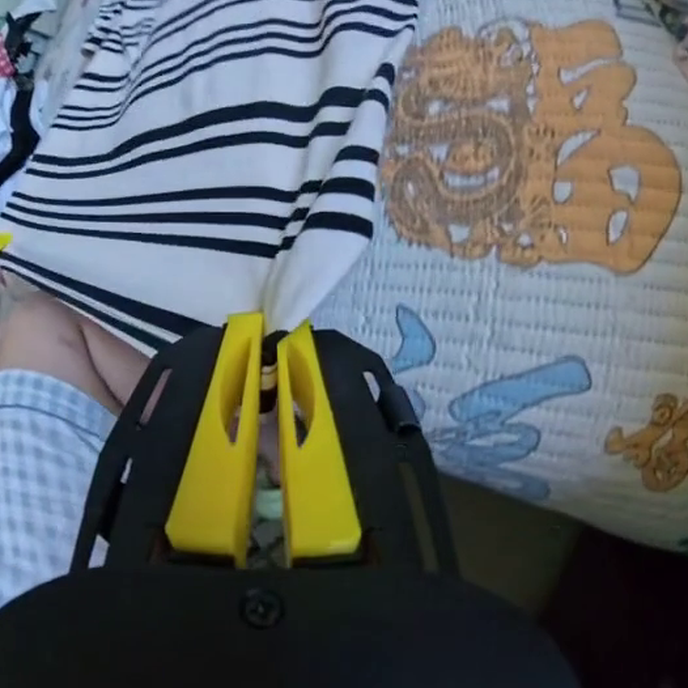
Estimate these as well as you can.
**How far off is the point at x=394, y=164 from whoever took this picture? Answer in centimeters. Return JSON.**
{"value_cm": 21.5}

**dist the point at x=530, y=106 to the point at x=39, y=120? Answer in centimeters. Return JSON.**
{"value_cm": 89.3}

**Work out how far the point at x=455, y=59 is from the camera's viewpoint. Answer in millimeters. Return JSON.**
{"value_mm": 193}

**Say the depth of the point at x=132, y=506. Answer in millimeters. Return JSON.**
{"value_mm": 58}

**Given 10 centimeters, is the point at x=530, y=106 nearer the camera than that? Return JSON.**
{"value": false}

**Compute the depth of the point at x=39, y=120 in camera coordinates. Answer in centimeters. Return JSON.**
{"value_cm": 51.1}

